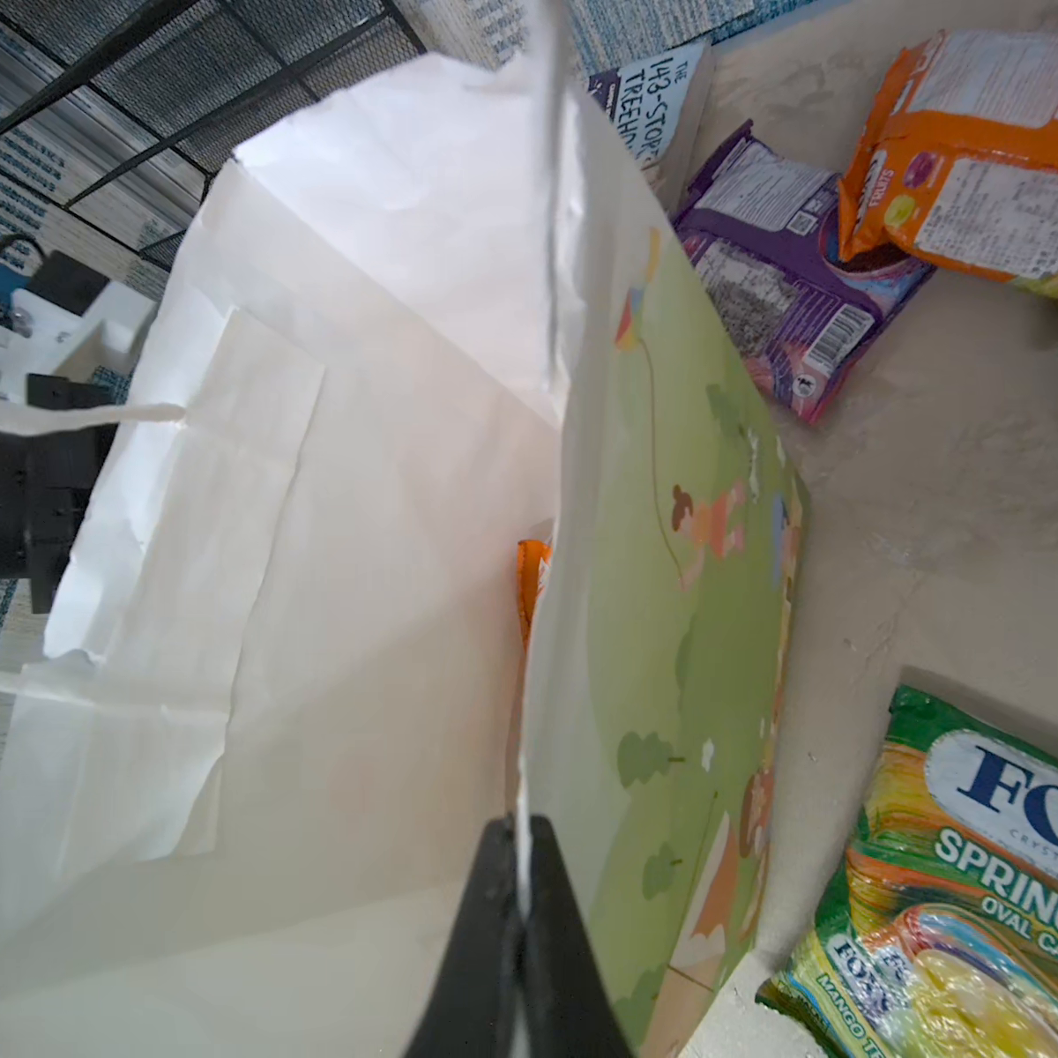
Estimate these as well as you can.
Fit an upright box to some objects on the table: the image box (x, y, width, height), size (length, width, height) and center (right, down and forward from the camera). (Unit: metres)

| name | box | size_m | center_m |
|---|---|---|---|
| purple snack packet | [674, 122, 260, 302] | [0.171, 0.093, 0.037] | [0.143, -0.145, 0.346] |

